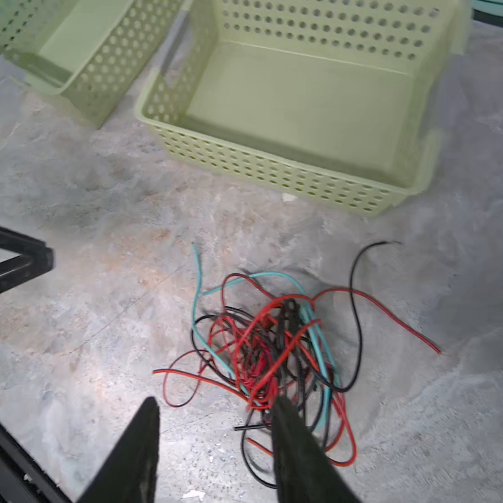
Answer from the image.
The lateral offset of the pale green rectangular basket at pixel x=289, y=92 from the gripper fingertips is four inches to the right.
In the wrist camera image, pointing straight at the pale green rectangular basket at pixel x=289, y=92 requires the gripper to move up.
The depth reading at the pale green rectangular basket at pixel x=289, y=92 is fifteen inches.
